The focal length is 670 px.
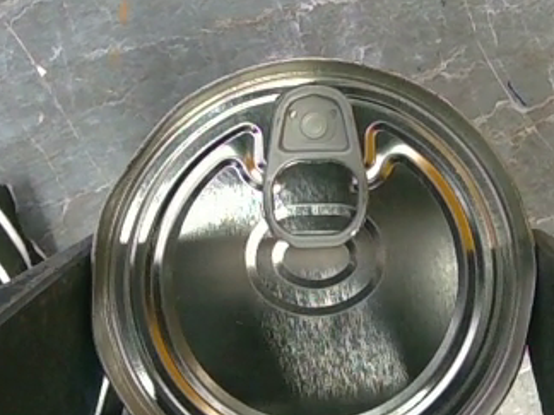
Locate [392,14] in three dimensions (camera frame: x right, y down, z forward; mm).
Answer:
(42, -70, 235)

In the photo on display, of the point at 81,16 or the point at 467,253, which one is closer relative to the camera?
the point at 467,253

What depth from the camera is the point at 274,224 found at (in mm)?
115

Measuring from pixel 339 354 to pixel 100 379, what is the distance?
1.94 inches

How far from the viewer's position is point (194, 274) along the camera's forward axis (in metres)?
0.122

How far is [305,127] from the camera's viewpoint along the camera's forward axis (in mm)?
115

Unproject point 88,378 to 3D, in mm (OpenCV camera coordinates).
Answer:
(-35, 31, 129)

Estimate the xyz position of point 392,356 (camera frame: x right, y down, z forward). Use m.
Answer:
(0.021, 0.027, 0.121)

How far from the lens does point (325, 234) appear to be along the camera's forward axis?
0.115 m

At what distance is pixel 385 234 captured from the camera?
12.1cm

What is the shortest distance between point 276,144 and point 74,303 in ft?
0.150

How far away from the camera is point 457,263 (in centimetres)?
12.0

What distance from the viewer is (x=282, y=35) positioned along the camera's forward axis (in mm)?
235

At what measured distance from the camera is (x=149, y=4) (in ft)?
0.769

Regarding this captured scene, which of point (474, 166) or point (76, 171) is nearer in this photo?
point (474, 166)

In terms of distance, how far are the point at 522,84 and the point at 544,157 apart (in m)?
0.028

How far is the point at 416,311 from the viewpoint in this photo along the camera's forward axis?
12.1 centimetres

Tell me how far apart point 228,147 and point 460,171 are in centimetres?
4.2

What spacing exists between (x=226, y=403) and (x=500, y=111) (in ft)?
0.532

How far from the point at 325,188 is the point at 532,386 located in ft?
0.539

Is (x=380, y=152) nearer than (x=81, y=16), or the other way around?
(x=380, y=152)
